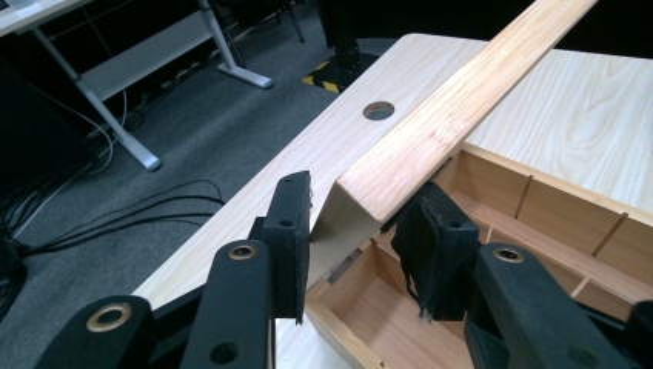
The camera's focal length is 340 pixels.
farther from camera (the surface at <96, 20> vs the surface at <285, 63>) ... The surface at <285, 63>.
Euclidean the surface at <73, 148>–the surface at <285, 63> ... 121 cm.
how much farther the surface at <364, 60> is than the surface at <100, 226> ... 40 cm.
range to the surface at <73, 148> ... 153 cm.
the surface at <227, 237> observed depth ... 42 cm.
